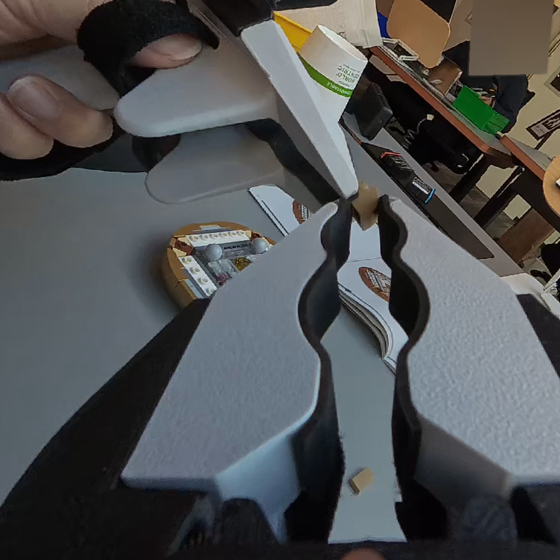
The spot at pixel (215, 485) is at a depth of 6.8 centimetres.
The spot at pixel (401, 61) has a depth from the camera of 211.3 centimetres.
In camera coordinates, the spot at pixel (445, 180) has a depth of 323.9 centimetres.
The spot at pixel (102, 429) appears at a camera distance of 7.8 centimetres.
